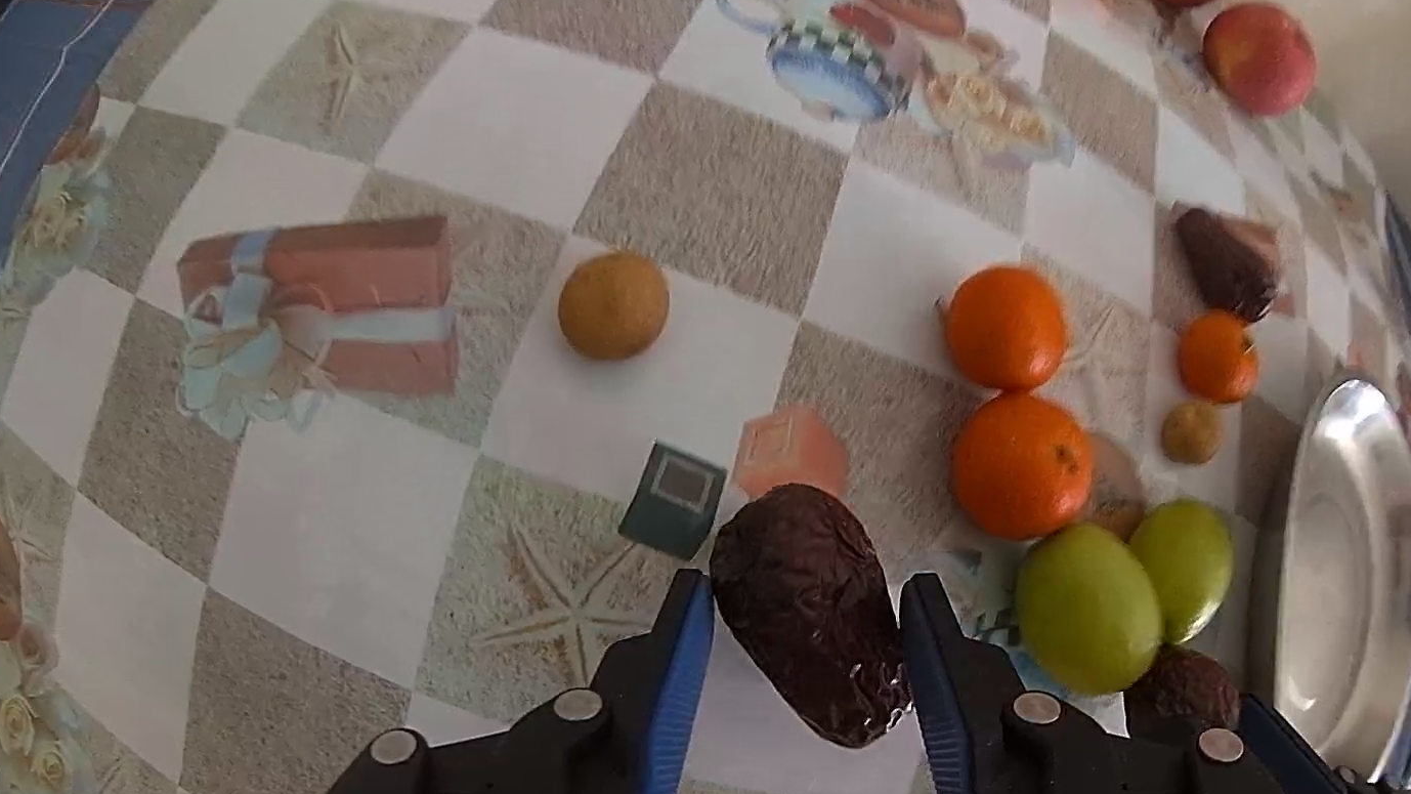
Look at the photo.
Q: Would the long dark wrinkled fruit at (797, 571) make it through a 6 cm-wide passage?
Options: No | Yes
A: Yes
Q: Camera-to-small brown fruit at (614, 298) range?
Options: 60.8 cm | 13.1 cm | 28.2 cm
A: 13.1 cm
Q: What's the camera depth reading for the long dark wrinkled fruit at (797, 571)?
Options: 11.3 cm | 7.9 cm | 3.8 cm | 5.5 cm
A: 11.3 cm
